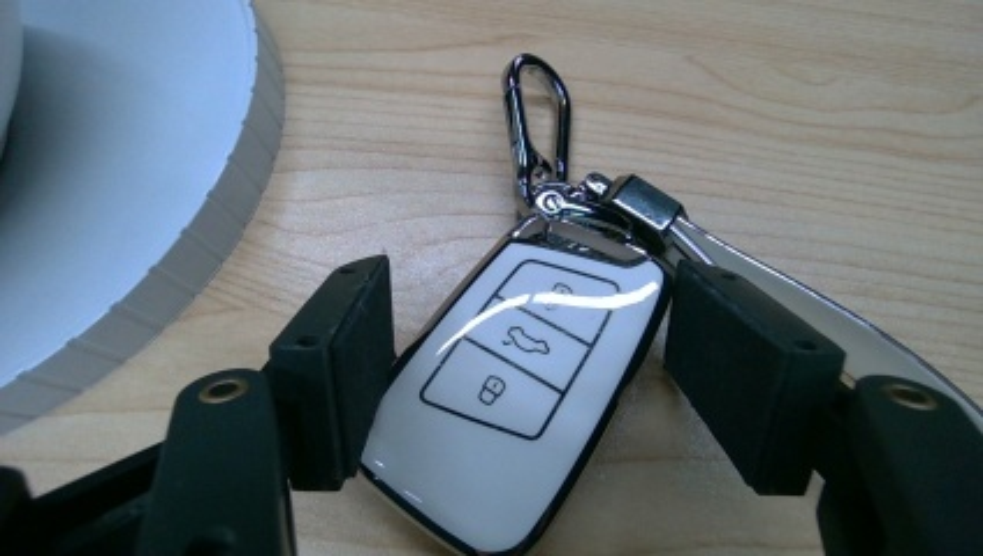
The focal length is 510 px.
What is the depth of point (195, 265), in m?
0.11
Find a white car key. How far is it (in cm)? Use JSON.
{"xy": [518, 367], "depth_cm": 9.2}
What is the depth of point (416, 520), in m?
0.09
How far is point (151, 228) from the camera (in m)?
0.11
